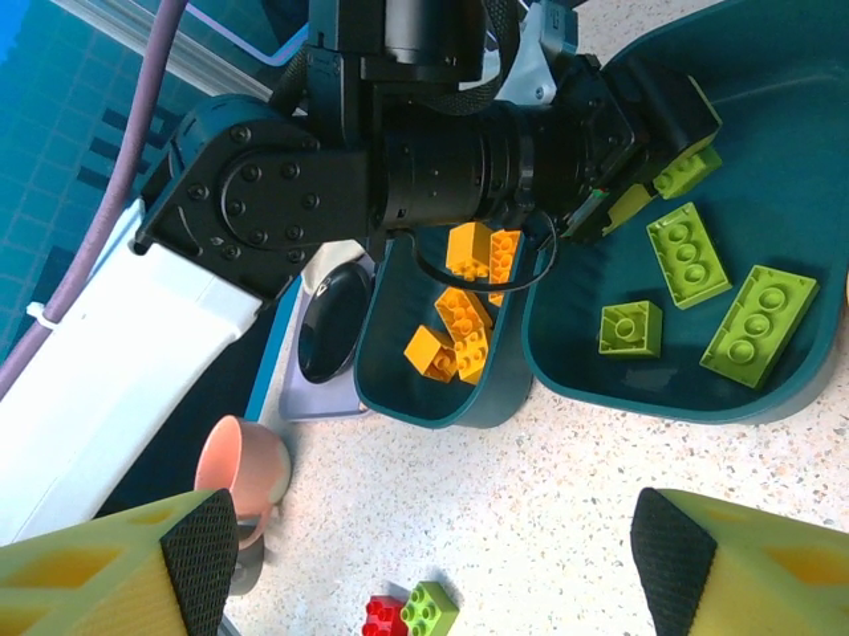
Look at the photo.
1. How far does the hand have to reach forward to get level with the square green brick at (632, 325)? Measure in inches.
That'd be 8.8 inches.
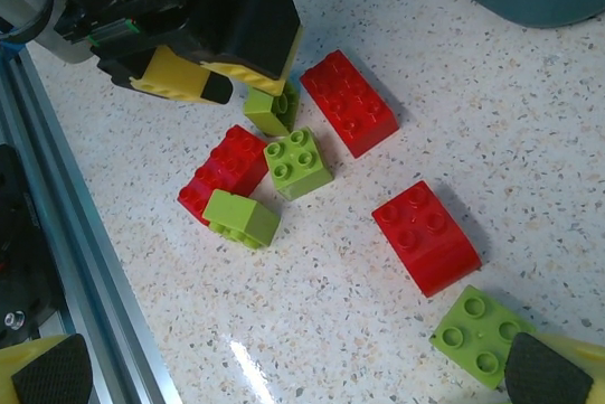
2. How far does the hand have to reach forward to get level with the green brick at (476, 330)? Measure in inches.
That'd be 2.9 inches.
